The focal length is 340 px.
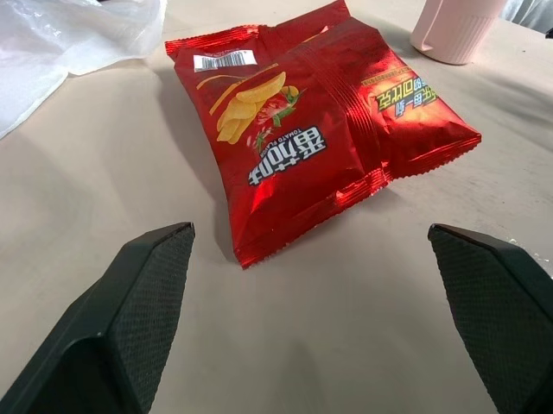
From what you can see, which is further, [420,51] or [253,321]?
[420,51]

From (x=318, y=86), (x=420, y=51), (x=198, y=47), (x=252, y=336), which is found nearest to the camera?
(x=252, y=336)

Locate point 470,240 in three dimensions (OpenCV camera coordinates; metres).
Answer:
(0.048, 0.008, 0.083)

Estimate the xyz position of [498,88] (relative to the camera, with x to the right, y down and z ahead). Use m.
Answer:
(0.210, -0.113, 0.318)

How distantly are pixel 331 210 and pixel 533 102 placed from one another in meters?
0.28

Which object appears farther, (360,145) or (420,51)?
(420,51)

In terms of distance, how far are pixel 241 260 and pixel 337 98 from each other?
3.44 inches

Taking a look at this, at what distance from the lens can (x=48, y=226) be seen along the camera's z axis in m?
0.14

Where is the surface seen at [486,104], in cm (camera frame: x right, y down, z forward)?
(17.9, -8.8, 28.9)

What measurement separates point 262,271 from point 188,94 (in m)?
0.13

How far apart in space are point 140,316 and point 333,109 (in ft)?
0.41

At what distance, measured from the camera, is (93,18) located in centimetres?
26.8

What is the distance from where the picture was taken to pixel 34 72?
8.66 inches

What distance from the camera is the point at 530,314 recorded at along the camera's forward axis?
2.43 inches

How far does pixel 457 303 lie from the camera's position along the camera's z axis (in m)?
0.09

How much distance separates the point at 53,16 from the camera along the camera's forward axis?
256 millimetres

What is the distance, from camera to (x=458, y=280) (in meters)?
0.09

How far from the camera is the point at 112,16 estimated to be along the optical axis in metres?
0.28

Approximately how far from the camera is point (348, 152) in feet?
0.49

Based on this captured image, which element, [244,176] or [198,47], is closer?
[244,176]

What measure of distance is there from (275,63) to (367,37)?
2.05 inches

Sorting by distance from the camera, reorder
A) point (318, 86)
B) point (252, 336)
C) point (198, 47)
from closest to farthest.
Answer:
point (252, 336) → point (318, 86) → point (198, 47)

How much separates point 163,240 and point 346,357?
80 millimetres
